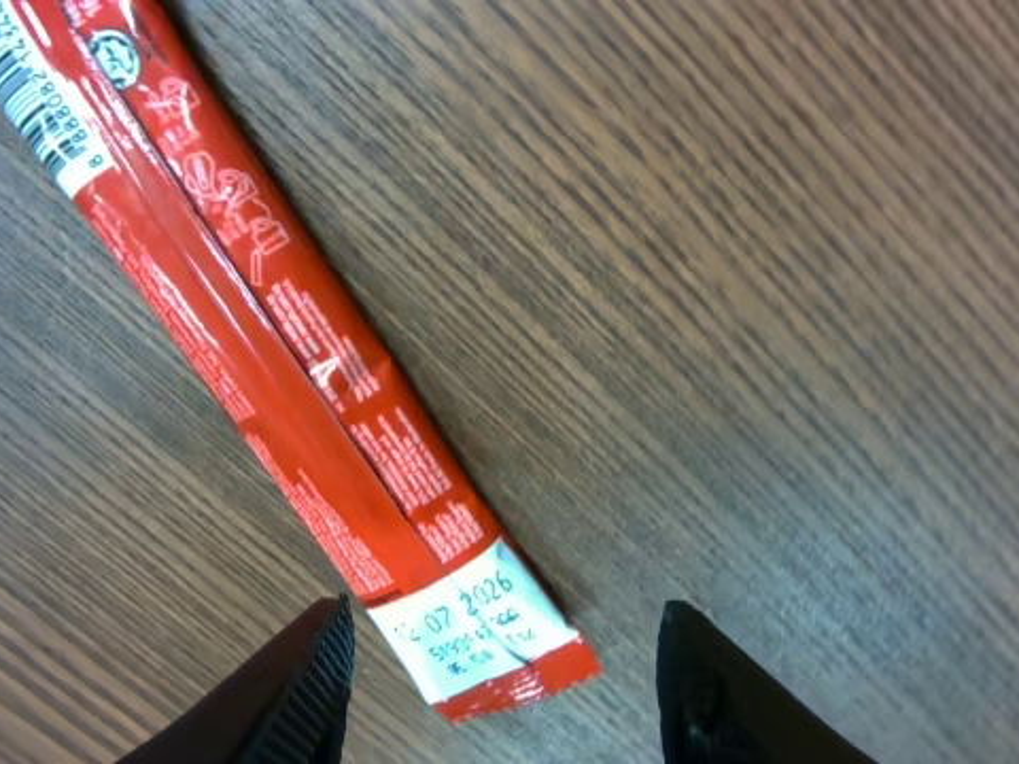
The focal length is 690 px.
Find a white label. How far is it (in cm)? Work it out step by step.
Location: (478, 624)
Opposite edges: (404, 662), (538, 588)
Apparent size = √((538 - 404)² + (662 - 588)²) = 153 px
Real size ≈ 2.9 cm
Distance from the camera = focal length · real size / apparent size = 690 · 2.9 / 153 = 13.1 cm
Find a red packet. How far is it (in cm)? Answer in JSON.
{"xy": [81, 64], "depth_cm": 10.1}
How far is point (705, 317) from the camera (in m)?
0.116
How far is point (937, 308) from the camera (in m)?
0.115
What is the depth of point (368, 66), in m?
0.108
